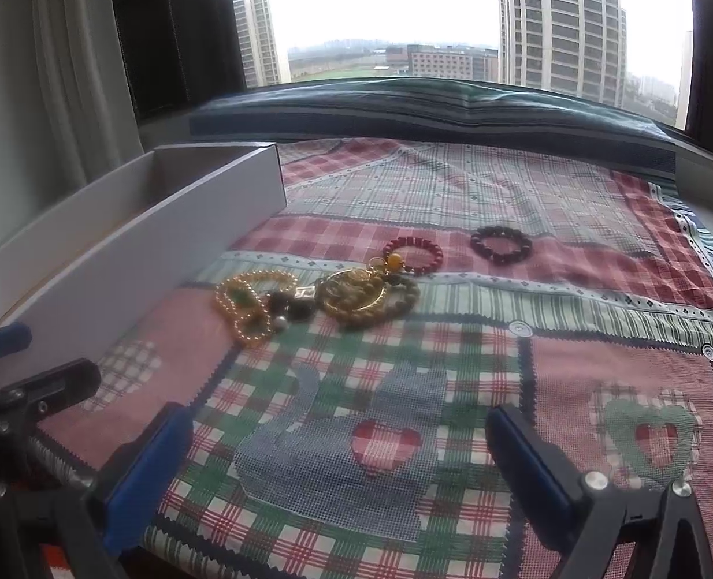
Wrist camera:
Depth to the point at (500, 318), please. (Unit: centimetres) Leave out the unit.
30

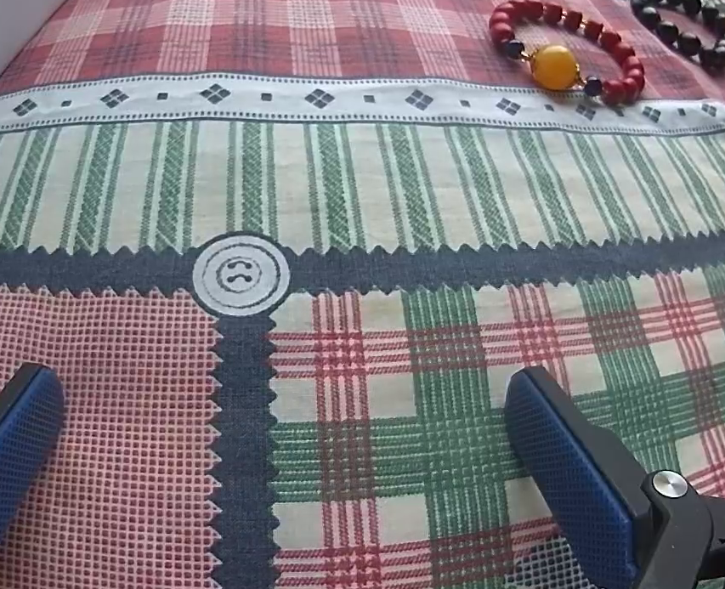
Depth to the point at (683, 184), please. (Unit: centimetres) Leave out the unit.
16

